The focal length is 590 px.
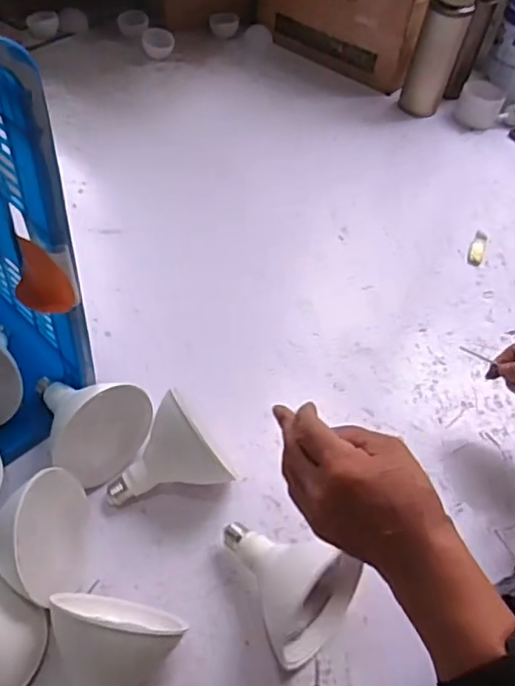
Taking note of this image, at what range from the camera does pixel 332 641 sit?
549 mm

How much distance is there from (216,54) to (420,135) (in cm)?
46.3

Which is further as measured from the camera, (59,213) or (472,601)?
(59,213)

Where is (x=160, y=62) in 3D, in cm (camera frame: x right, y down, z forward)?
(-19.8, -57.2, 118.6)

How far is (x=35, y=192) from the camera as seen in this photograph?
0.460 metres

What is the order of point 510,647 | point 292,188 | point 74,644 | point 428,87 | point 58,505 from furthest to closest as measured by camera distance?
point 428,87
point 292,188
point 58,505
point 74,644
point 510,647

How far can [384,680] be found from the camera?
53.6 centimetres

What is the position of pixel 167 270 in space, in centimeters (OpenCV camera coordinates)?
(-12.8, -10.3, 83.3)

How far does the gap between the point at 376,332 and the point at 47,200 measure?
0.480 m

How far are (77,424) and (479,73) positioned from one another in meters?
1.120

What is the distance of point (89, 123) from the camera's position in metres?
1.020

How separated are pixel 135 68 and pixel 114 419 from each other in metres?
0.850

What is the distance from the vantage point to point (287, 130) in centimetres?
109.7

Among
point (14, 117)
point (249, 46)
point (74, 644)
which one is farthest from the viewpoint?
point (249, 46)

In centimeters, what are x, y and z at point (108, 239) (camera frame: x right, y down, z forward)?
(-21.8, -15.2, 85.4)

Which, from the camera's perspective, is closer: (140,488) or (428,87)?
(140,488)

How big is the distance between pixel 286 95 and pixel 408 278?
516 mm

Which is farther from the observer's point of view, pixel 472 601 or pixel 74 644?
pixel 74 644

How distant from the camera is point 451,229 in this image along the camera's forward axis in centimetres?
96.0

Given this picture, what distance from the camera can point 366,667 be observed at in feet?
1.770

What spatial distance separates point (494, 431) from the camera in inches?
28.16

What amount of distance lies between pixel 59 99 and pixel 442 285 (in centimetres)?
73.5

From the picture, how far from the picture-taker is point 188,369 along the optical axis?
0.735 m
